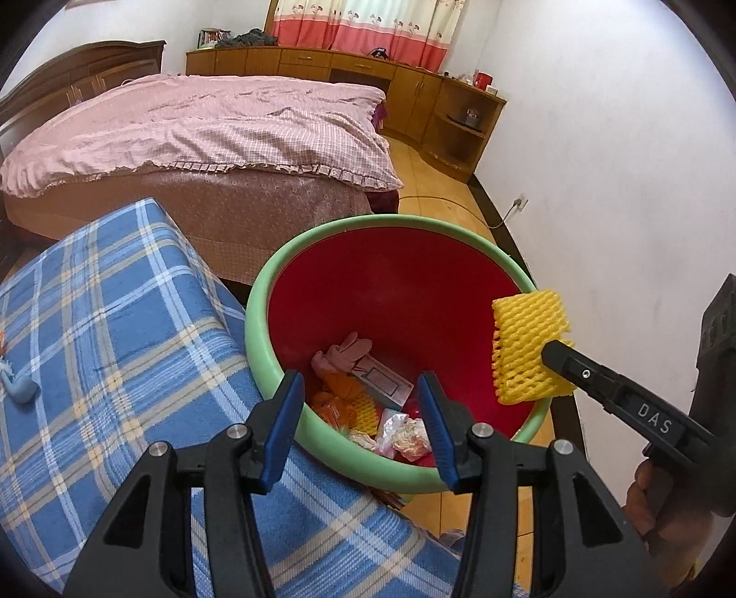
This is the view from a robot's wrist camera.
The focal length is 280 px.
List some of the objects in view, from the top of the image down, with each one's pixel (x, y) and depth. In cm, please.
- wooden cabinet: [367, 66]; 197.6 cm
- wooden cabinet: [307, 72]; 202.2 cm
- red mug: [482, 80]; 171.2 cm
- wooden cabinet: [403, 89]; 206.9 cm
- wooden cabinet: [428, 91]; 196.1 cm
- green and red bucket: [423, 290]; 32.6 cm
- pink glove: [342, 358]; 38.5 cm
- small white box: [383, 384]; 39.3 cm
- orange plastic wrapper: [334, 410]; 35.6 cm

